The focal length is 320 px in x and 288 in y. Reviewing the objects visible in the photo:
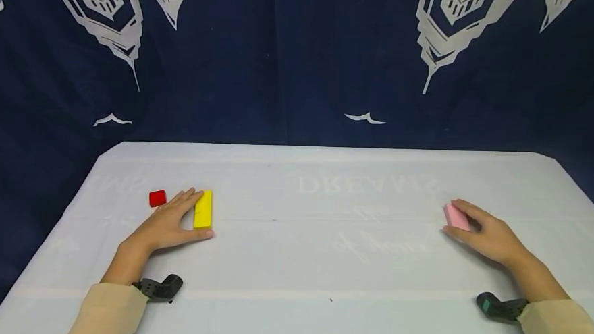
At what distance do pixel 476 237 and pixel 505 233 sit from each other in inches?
1.63

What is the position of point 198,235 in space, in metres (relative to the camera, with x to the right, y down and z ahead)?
(-0.168, 0.128, 0.542)

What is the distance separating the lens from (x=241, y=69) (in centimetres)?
58.0

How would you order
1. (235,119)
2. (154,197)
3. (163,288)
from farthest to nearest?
(235,119), (154,197), (163,288)

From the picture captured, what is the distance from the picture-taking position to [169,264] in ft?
1.718

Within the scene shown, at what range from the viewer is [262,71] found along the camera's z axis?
1.911ft

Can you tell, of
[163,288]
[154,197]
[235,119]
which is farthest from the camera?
[235,119]

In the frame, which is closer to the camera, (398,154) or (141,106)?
(141,106)

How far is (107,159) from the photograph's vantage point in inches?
27.60

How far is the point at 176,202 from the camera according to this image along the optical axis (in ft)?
1.889

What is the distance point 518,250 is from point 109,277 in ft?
1.917

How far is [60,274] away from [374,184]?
22.82 inches

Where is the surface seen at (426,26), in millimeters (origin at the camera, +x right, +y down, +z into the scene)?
(207, -252, 518)

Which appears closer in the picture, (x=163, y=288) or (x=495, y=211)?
(x=163, y=288)

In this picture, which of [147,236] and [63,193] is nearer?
[147,236]

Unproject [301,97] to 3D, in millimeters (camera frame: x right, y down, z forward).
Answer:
(9, -154, 631)

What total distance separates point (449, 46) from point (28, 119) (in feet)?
2.480

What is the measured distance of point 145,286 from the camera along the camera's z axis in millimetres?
448

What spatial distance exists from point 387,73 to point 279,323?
490mm

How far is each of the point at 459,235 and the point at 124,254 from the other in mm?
525

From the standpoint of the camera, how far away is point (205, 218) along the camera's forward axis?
588 millimetres

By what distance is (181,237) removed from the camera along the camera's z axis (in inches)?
20.54

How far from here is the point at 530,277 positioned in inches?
18.48
